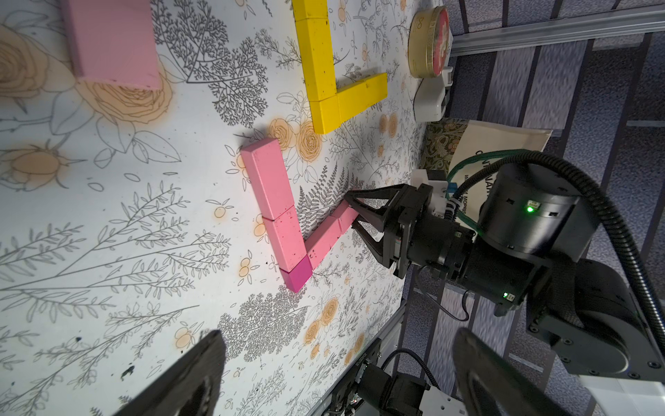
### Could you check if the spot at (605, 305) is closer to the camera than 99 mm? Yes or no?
No.

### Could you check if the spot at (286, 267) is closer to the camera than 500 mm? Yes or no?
Yes.

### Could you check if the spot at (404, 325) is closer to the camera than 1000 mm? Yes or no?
Yes.

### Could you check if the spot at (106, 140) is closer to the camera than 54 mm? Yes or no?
No.

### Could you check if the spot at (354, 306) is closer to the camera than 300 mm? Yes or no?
No.

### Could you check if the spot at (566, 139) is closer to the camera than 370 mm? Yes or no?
No.

